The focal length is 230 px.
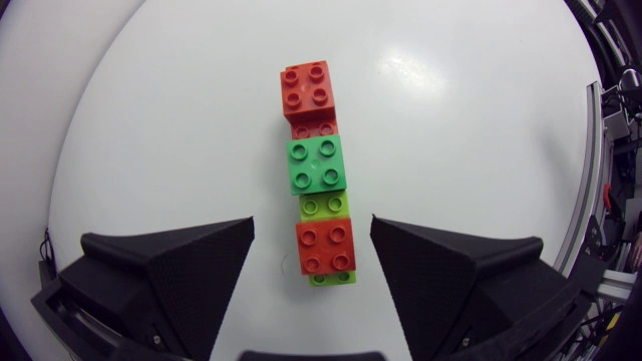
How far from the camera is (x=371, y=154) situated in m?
0.199

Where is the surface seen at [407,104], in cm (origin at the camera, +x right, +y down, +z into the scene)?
(9.3, -5.6, 20.0)

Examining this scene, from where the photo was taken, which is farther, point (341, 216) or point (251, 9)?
point (251, 9)

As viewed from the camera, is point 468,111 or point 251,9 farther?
point 251,9

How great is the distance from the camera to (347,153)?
0.202 meters

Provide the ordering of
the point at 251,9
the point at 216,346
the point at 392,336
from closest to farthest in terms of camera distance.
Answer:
the point at 392,336 → the point at 216,346 → the point at 251,9

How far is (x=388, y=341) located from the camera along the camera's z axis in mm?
170

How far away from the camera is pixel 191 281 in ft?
0.199

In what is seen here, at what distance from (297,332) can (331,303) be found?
0.052 meters

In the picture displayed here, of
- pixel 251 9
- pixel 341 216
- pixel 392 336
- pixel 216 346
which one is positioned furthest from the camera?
pixel 251 9

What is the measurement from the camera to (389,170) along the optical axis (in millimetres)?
195

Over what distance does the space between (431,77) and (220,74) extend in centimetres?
23.1

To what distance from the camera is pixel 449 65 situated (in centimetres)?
19.8

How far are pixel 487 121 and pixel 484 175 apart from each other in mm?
58

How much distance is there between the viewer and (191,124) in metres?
0.230

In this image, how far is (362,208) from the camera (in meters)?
0.194

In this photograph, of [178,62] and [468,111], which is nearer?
[468,111]

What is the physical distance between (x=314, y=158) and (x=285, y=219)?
9.5cm

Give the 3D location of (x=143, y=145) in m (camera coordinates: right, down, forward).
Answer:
(-0.216, -0.022, 0.239)

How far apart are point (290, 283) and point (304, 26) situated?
271 millimetres

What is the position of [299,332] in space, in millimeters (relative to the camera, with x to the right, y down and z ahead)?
(-11, 172, 185)

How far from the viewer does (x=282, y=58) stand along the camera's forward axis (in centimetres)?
22.4

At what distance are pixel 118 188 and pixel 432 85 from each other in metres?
0.416
